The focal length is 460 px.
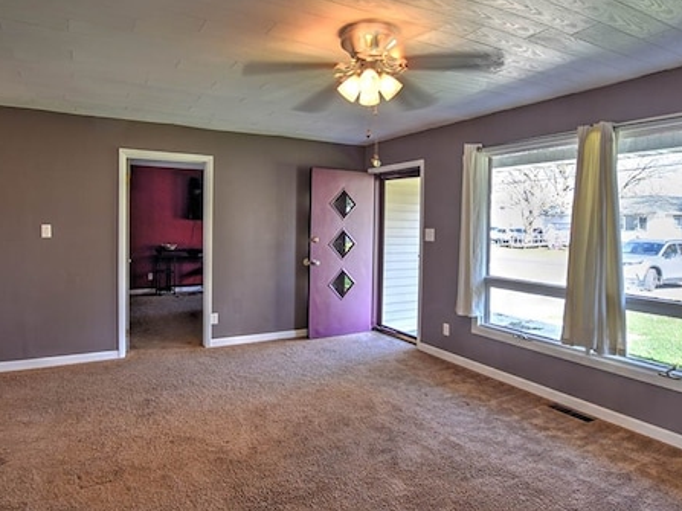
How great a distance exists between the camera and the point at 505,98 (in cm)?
361

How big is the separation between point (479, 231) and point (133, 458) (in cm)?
327

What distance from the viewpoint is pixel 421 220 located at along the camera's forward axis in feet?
16.2

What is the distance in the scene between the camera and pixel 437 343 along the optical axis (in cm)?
478

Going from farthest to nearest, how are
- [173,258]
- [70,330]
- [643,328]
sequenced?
[173,258] > [70,330] > [643,328]

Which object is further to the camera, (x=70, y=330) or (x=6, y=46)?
(x=70, y=330)

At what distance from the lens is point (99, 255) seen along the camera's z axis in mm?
4223

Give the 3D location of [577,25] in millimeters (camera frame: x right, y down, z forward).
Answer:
(1144, -1126, 2280)

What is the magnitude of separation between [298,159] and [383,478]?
364 cm

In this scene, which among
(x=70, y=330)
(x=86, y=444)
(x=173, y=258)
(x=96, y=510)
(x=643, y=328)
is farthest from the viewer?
(x=173, y=258)

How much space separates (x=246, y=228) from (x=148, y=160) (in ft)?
4.01

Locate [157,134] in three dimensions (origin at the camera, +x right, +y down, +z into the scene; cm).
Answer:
(-184, -121, 442)

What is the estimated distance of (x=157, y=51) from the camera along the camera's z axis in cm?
250

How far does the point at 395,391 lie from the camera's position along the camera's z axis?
3754mm

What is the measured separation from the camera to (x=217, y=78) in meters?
2.99

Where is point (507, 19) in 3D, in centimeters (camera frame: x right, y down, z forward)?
(78, -113, 219)

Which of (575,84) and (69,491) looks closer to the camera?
(69,491)

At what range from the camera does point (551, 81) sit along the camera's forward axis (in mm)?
3196

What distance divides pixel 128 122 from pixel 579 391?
4.48 m

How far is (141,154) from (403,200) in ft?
10.5

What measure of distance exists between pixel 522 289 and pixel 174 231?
662 cm

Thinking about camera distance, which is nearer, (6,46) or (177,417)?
(6,46)

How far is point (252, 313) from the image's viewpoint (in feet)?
16.6
